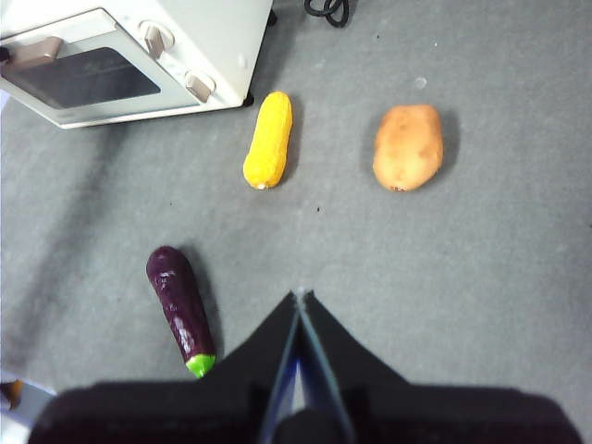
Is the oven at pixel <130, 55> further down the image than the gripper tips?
No.
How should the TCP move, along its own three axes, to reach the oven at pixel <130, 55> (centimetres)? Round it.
Using the gripper's own axes, the move from the fingertips to the oven at pixel <130, 55> is 20 centimetres left, 7 centimetres up and 40 centimetres forward.
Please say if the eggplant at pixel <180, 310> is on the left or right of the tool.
Looks like left.
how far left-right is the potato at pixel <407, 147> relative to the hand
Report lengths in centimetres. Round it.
9 centimetres right, roughly.
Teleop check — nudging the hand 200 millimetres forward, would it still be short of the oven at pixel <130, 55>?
yes
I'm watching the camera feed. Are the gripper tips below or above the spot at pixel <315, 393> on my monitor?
The gripper tips appear above the spot at pixel <315, 393> in the image.
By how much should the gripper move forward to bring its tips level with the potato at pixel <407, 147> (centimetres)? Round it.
Roughly 26 centimetres ahead of the tips.
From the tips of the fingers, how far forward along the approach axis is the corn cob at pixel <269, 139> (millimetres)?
The corn cob at pixel <269, 139> is 361 millimetres ahead.
